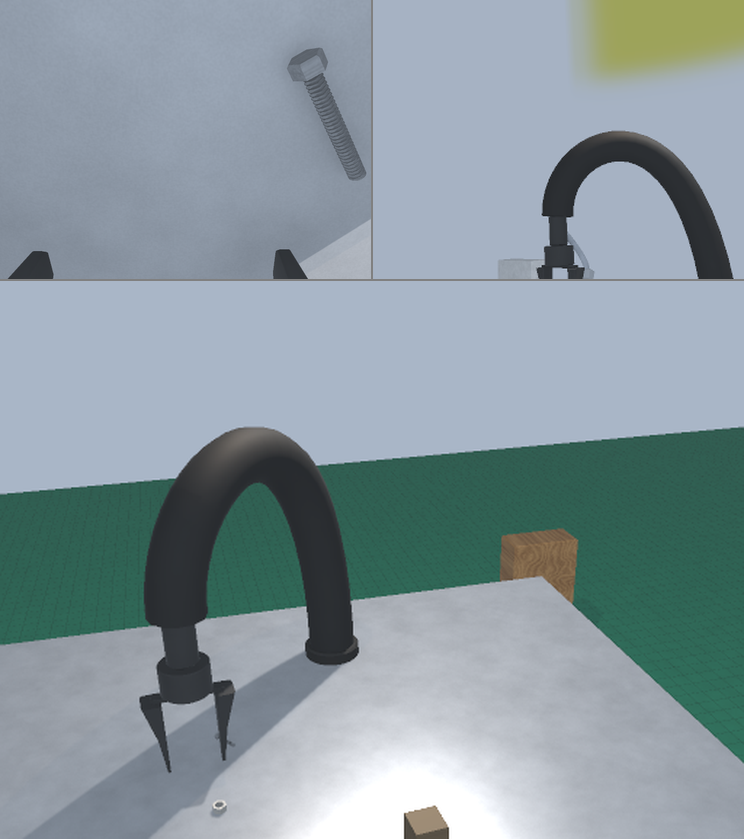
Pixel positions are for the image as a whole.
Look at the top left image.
- Next, the distance between the bolt @ (327, 108) and the surface at (273, 262). A rough figure will do.
- 6 centimeters.
- Is the gap between the camera and the bolt @ (327, 108) smaller than 5 centimeters?
- No.
- I'd like the distance from the camera to the surface at (140, 141). A rough figure will do.
- 9 centimeters.
- What's the depth of the surface at (273, 262) in this frame? A rough figure will do.
- 11 centimeters.
